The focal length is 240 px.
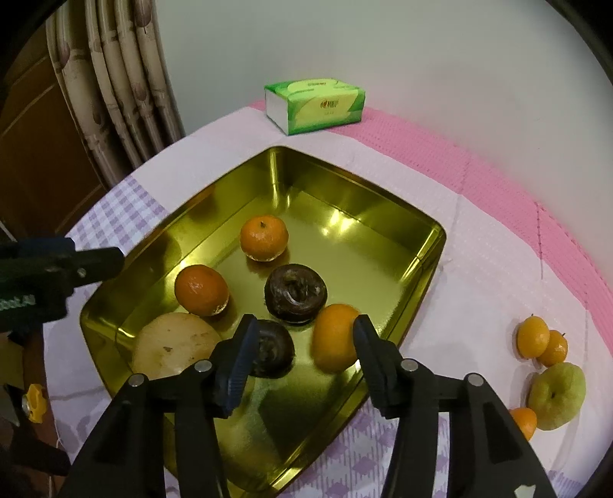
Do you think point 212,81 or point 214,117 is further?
point 214,117

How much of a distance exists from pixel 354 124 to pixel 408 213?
0.243 metres

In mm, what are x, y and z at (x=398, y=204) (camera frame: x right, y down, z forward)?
(71, -42, 167)

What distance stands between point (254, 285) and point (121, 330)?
0.415ft

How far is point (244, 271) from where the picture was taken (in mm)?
184

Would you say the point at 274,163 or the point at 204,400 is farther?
the point at 274,163

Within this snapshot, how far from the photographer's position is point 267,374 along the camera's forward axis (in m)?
0.128

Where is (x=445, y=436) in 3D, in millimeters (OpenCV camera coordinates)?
(101, 128, 111)

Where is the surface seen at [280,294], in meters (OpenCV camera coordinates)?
(-0.016, 0.022, 0.148)

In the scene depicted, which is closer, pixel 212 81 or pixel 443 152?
pixel 443 152

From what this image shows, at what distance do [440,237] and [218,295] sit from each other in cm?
16.1

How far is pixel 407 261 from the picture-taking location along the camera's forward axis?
0.623 ft

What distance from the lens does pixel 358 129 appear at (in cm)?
31.6

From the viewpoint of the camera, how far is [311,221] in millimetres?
212

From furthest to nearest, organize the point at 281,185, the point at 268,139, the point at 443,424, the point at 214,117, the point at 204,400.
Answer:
the point at 214,117, the point at 268,139, the point at 281,185, the point at 443,424, the point at 204,400

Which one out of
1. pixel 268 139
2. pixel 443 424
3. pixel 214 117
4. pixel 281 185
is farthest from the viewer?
pixel 214 117

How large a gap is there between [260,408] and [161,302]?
0.376ft

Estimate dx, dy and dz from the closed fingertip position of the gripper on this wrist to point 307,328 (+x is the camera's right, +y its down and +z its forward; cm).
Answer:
(0.0, 1.2, 3.1)

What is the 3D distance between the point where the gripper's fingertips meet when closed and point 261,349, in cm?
3.1

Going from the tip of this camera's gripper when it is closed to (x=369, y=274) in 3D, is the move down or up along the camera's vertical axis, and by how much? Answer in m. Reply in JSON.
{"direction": "up", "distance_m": 0.025}

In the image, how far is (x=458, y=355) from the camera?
5.70 inches

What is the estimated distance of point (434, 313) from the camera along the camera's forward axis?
6.48 inches

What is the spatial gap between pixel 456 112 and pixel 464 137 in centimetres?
4.5

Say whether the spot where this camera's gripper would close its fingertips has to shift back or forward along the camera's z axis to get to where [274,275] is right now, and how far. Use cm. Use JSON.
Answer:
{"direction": "forward", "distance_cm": 2.5}

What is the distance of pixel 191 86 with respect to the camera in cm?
60.0

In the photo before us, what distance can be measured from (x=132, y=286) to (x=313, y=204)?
178mm

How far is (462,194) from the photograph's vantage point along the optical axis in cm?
24.6
